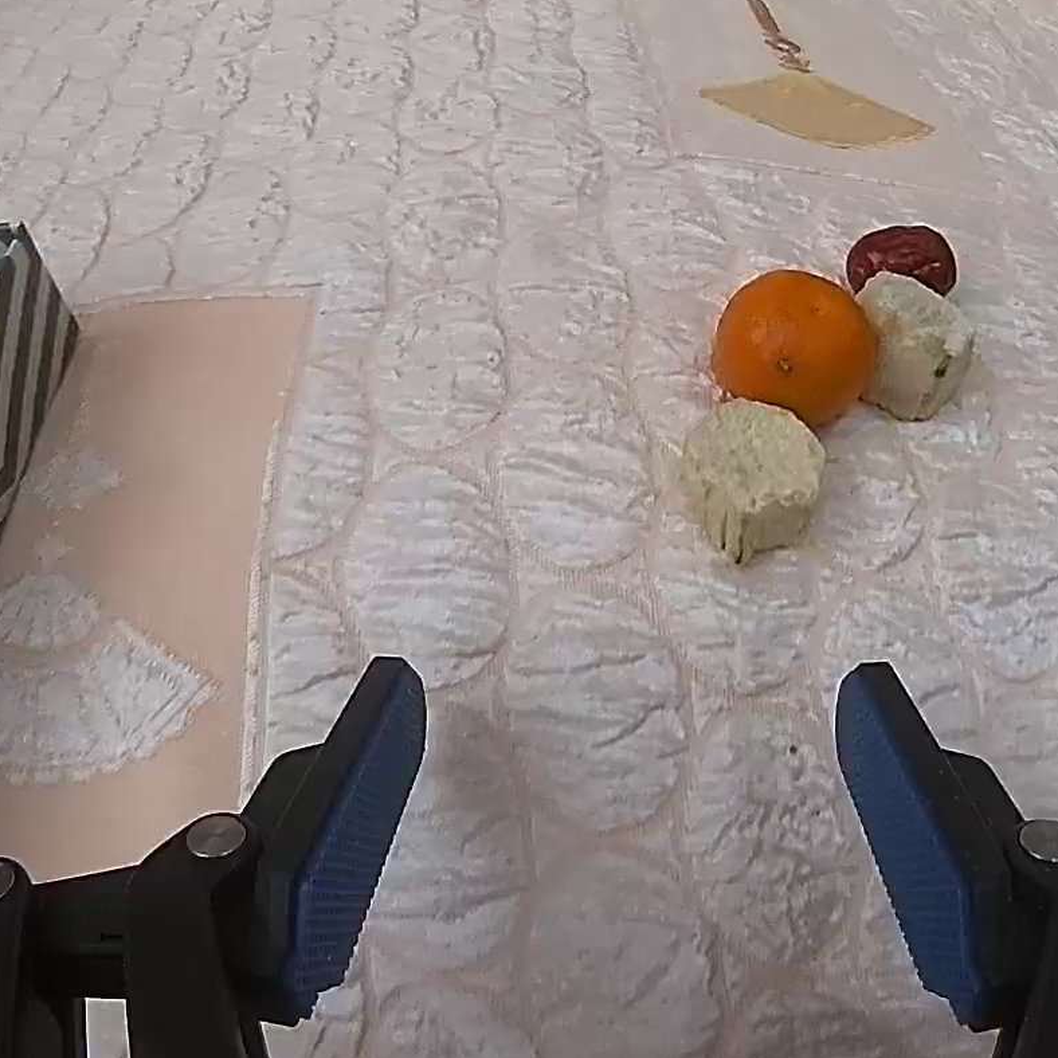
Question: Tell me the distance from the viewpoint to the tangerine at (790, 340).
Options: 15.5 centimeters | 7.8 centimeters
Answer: 15.5 centimeters

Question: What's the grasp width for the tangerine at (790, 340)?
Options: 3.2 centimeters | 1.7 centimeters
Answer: 3.2 centimeters

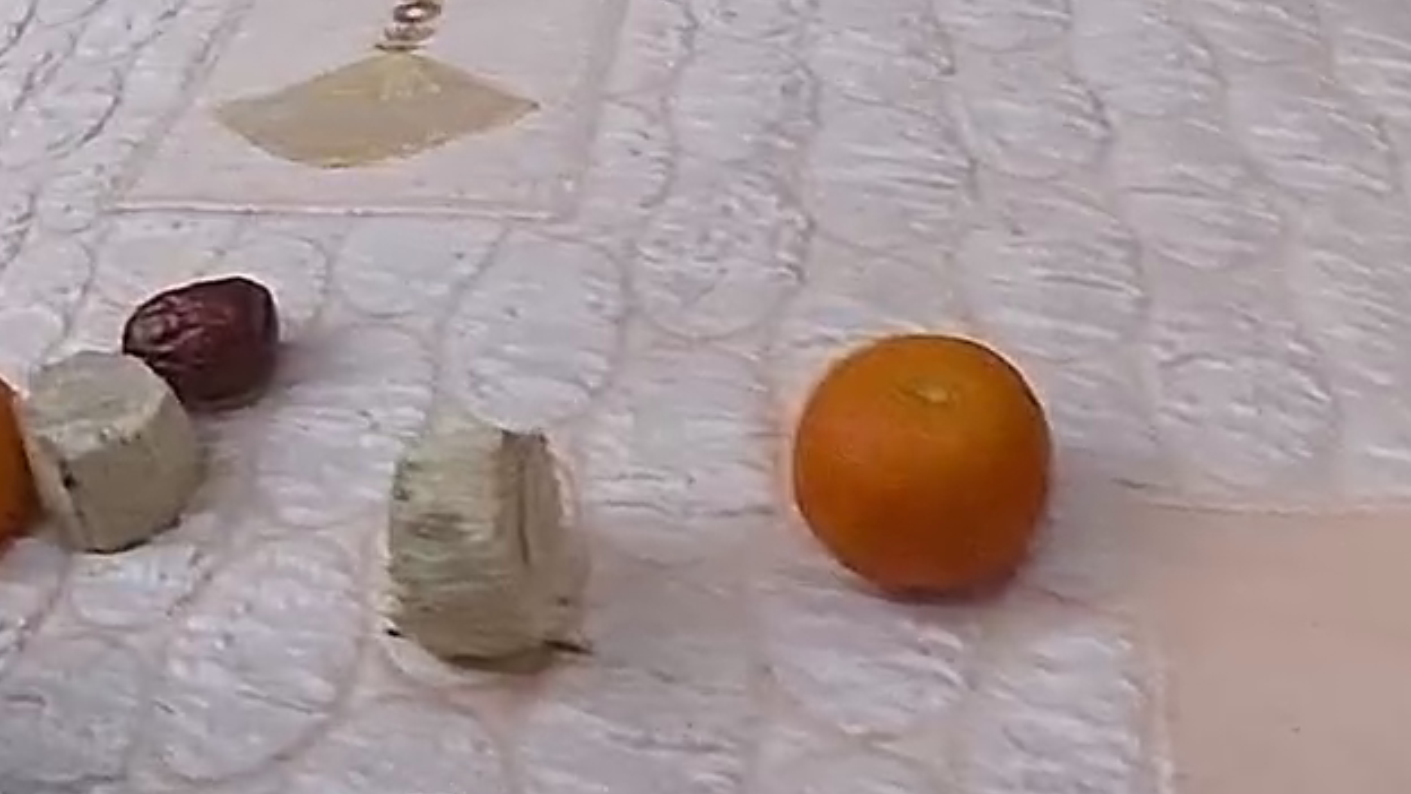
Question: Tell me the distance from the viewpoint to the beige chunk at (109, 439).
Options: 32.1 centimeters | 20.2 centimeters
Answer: 20.2 centimeters

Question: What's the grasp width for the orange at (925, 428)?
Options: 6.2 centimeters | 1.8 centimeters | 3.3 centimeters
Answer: 3.3 centimeters

